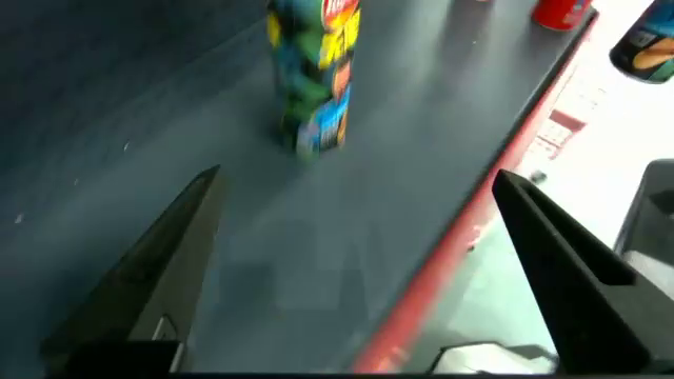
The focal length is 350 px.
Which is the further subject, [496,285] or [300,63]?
[496,285]

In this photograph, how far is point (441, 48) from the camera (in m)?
0.465

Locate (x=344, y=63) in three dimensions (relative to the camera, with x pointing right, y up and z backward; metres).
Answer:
(0.006, 0.108, -0.280)

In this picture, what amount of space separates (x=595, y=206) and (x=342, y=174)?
5.343 feet

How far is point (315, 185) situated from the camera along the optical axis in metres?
0.336

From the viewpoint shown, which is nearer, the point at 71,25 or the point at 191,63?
the point at 71,25

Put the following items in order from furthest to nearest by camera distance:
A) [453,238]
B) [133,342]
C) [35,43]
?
[453,238] → [35,43] → [133,342]

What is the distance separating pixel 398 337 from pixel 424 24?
0.433 metres

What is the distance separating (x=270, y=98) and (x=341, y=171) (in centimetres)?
13.0

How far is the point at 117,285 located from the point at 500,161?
0.367 meters

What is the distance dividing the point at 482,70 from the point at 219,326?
1.381ft

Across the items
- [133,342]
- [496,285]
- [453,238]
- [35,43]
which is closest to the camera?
[133,342]

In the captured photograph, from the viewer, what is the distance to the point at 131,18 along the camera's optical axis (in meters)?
0.279

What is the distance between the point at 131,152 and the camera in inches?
13.53

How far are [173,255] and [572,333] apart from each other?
101mm

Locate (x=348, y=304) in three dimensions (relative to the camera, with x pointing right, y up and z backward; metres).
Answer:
(0.009, -0.086, -0.275)

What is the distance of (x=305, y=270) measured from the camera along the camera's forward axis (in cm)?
29.0

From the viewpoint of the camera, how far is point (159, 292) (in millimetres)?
78

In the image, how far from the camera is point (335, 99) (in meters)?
0.302

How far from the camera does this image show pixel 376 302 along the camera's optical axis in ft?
0.904

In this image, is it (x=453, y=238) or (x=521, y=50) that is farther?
(x=521, y=50)

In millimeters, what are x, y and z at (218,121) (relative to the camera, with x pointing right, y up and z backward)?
(-129, 81, -376)

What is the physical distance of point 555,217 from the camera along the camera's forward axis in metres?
0.103
